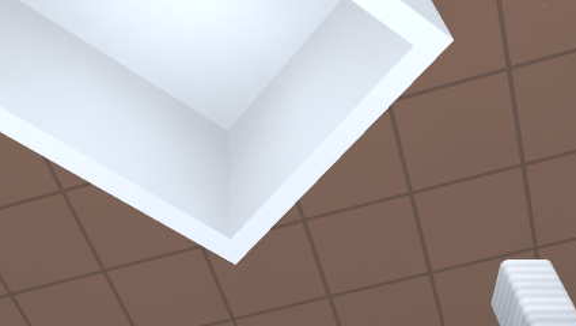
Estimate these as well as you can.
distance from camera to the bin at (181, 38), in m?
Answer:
About 0.284 m.
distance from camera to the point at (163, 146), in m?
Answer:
About 0.267 m.
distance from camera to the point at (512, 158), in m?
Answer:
About 0.327 m.
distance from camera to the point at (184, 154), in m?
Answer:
About 0.272 m.
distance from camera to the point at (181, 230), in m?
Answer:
About 0.250 m.
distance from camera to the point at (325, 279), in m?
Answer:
About 0.355 m.
